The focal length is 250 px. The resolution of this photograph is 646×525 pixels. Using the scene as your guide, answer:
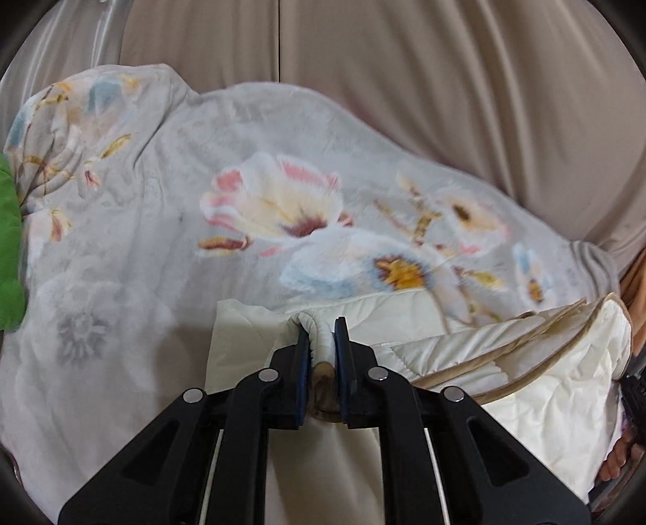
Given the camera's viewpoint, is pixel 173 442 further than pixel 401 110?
No

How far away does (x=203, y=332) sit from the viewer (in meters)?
0.174

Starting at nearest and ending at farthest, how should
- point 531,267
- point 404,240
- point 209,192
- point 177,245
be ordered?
point 177,245
point 209,192
point 404,240
point 531,267

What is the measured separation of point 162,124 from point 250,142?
17.7 cm

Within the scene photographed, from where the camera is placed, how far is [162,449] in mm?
45

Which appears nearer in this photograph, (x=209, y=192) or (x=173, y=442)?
(x=173, y=442)

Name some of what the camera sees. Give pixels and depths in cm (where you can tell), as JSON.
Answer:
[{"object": "green cloth", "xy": [10, 250]}, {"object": "cream quilted garment", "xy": [525, 388]}, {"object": "grey floral blanket", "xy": [202, 194], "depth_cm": 27.1}]

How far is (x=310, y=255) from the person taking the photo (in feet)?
0.859

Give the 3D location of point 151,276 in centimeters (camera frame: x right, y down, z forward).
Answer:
(-15.7, 1.0, 18.9)

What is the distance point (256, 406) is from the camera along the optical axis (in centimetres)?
6.2

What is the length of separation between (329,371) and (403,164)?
0.445m

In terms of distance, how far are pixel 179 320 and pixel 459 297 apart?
30.7 cm

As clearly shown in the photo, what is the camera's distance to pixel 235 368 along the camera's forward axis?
13.9cm

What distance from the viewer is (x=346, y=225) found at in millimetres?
304

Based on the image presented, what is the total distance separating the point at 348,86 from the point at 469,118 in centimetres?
24.4

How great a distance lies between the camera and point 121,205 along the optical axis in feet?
0.754

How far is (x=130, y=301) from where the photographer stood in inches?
6.54

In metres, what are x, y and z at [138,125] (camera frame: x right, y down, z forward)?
(-0.309, -0.233, 0.281)
